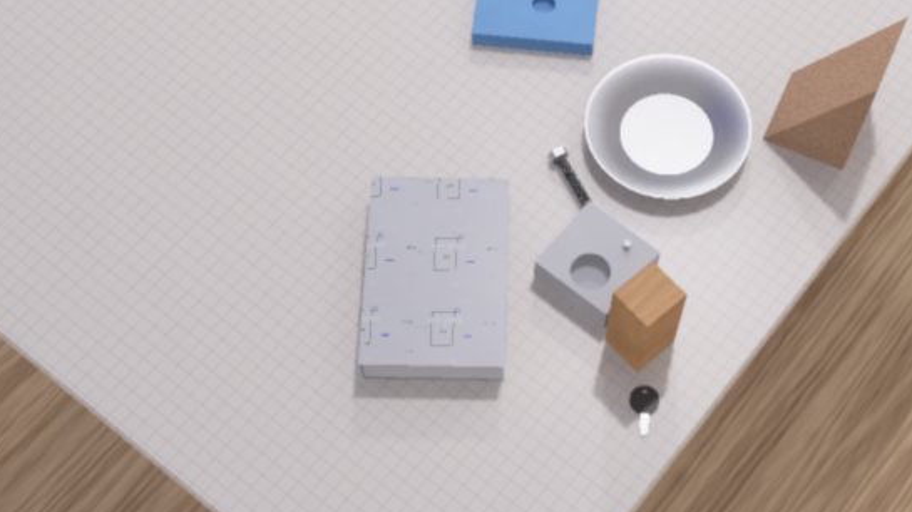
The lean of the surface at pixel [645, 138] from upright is 90°.
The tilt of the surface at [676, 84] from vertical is 62°.
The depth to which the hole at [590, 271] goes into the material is 14 mm.
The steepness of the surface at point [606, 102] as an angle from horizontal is 29°.
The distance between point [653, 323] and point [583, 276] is 122 mm.
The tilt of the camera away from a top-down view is 26°.
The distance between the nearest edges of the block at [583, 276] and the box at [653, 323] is 9 mm.
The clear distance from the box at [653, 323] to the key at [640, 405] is 12 mm.
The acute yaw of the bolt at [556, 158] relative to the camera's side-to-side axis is 64°.
